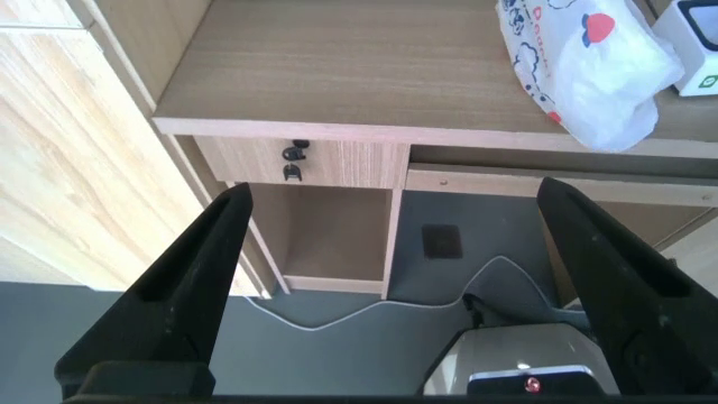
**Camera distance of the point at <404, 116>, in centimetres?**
about 45.5 centimetres

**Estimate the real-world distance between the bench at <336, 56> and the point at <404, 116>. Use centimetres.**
about 15.0 centimetres

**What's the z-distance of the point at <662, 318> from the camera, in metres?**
about 0.076 metres

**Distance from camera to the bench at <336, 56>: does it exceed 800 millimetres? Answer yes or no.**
no

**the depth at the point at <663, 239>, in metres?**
about 0.701 metres

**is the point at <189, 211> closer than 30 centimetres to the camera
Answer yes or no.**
no

